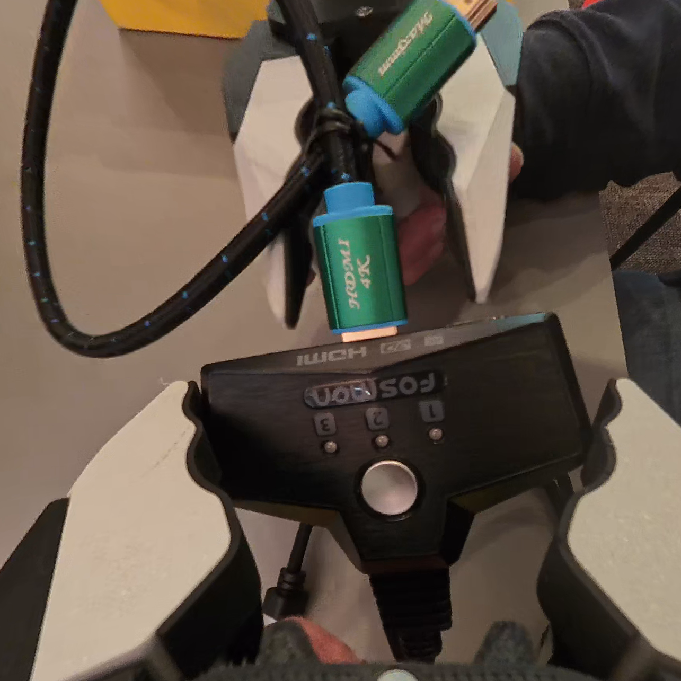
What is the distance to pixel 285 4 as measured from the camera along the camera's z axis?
12.5cm

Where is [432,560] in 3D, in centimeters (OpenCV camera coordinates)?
(2.4, 5.6, 9.8)

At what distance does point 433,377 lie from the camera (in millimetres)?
99

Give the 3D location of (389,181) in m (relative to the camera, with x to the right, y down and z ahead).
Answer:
(0.023, -0.062, 0.185)

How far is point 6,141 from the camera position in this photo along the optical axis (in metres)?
0.347

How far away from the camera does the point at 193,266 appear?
0.303 meters

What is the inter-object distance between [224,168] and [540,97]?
0.209 metres

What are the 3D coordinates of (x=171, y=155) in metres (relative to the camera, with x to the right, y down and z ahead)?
(-0.109, -0.121, 0.338)

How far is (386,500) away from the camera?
10.0 cm

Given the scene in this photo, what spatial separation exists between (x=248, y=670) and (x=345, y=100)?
0.121 m

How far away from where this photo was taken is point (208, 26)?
370 mm

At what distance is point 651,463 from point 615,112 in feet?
0.870

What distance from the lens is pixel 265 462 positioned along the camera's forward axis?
0.359 ft

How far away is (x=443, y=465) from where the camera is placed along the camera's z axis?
9.7 centimetres

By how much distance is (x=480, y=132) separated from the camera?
120 millimetres
